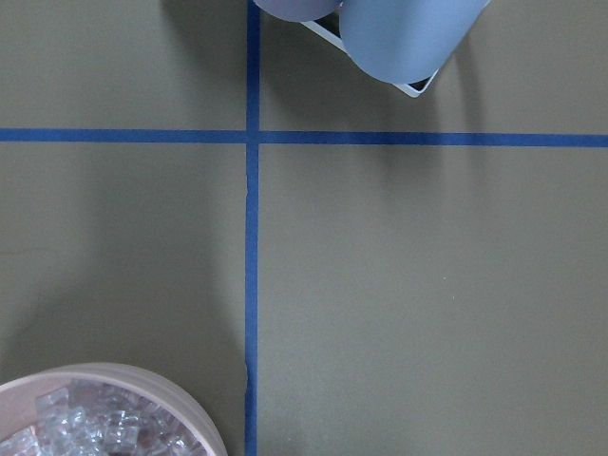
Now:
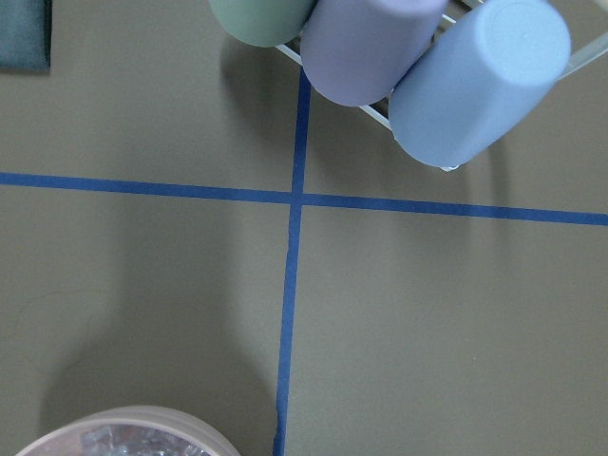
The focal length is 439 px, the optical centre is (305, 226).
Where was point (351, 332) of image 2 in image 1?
[320, 278]
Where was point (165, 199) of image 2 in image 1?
[111, 145]
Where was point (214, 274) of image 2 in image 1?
[169, 223]
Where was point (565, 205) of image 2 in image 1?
[545, 127]
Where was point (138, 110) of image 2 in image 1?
[75, 51]
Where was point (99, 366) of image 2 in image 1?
[55, 327]
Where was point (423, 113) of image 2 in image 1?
[368, 12]
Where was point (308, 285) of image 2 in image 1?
[271, 230]
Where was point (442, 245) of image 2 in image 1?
[413, 178]
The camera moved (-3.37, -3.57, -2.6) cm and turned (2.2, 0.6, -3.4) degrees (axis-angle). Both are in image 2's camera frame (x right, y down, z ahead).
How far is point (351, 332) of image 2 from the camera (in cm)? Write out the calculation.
Same point in image 1: (320, 278)
Lens distortion: small
With the camera's turn undone = (320, 278) rotated by (-2.2, -0.6, 3.4) degrees = (312, 296)
Disparity in x = 312 - 351 = -39 px
Pixels from centre = 312 - 305 = 7 px
Depth = (focal length * move right - pixels from centre * move ahead) / disparity = (439 * (-3.37) - 7 * (-2.6)) / (-39) = (-1479.43 - (-18.2)) / (-39) = -1461.23 / (-39) = 37.5 cm
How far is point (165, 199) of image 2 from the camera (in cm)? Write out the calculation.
Same point in image 1: (111, 145)
Lens distortion: small
With the camera's turn undone = (111, 145) rotated by (-2.2, -0.6, 3.4) degrees = (111, 151)
Disparity in x = 111 - 165 = -54 px
Pixels from centre = 111 - 305 = -194 px
Depth = (focal length * move right - pixels from centre * move ahead) / disparity = (439 * (-3.37) - (-194) * (-2.6)) / (-54) = (-1479.43 - 504.4) / (-54) = -1983.83 / (-54) = 36.7 cm
